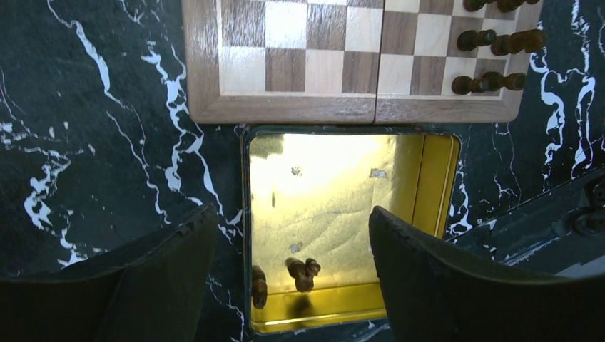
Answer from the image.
- Which is the more distant of pixel (31, 202) and pixel (511, 229)?
Options: pixel (31, 202) | pixel (511, 229)
- pixel (511, 229)
